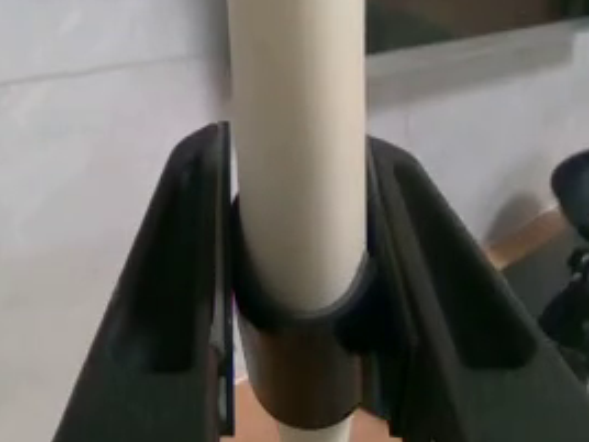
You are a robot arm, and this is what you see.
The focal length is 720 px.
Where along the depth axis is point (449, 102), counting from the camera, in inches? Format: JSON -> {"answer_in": 39.8}
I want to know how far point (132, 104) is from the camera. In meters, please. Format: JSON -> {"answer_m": 0.715}
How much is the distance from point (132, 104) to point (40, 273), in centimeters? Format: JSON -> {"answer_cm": 19.2}
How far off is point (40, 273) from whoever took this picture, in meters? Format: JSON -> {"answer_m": 0.688}
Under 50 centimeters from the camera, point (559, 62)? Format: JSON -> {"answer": false}
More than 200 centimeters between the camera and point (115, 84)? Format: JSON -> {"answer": false}
